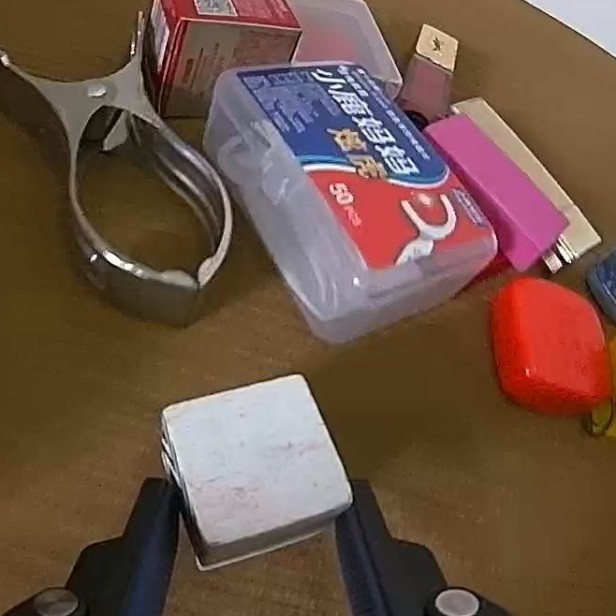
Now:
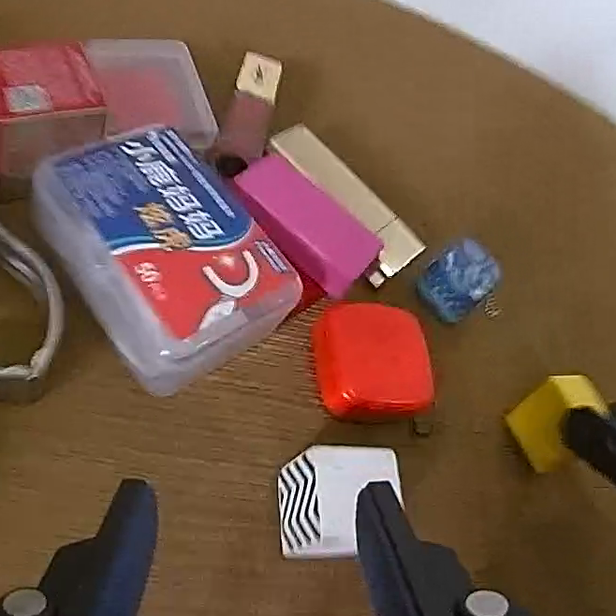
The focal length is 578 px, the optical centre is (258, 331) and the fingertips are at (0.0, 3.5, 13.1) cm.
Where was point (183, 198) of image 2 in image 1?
[377, 131]
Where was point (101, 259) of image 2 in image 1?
[288, 174]
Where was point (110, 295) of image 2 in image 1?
[293, 216]
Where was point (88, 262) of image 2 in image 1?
[271, 178]
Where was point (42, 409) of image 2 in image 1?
[191, 338]
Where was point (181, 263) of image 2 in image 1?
[377, 192]
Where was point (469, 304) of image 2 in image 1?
out of view
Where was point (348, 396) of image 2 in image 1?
[530, 374]
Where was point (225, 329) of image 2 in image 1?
[415, 273]
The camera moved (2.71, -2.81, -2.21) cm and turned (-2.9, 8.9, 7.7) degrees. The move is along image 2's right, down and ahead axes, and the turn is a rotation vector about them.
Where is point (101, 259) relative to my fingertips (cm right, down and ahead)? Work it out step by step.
Same point in image 1: (288, 174)
Lens distortion: small
With the camera's turn undone = (288, 174) rotated by (2.9, -8.9, -7.7) degrees = (174, 144)
Shift in y = 144 - 259 = -115 px
Pixels from centre = 144 - 331 = -187 px
Depth = (focal length * move down - pixels from centre * move ahead) / shift = (578 * (-2.81) - (-187) * (-2.21)) / (-115) = (-1624.18 - 413.27) / (-115) = -2037.45 / (-115) = 17.7 cm
Right of the camera ≈ -5.0 cm
Down from the camera ≈ -2.3 cm
Offset = (right, down, depth) - fingertips = (-5.0, -2.3, 17.7) - (0.0, 3.5, 13.1) = (-5.0, -5.8, 4.6) cm
Between the fingers? no
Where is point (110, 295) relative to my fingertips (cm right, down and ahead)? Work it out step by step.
Same point in image 1: (293, 216)
Lens distortion: small
With the camera's turn undone = (293, 216) rotated by (2.9, -8.9, -7.7) degrees = (185, 187)
Shift in y = 187 - 295 = -108 px
Pixels from centre = 187 - 331 = -144 px
Depth = (focal length * move down - pixels from centre * move ahead) / shift = (578 * (-2.81) - (-144) * (-2.21)) / (-108) = (-1624.18 - 318.24) / (-108) = -1942.42 / (-108) = 18.0 cm
Right of the camera = (x - centre x) * depth / focal length = (110 - 258) * 18.0 / 578 = -4.6 cm
Down from the camera = (y - centre y) * depth / focal length = (295 - 331) * 18.0 / 578 = -1.1 cm
Offset = (right, down, depth) - fingertips = (-4.6, -1.1, 18.0) - (0.0, 3.5, 13.1) = (-4.6, -4.6, 4.9) cm
Between the fingers? no
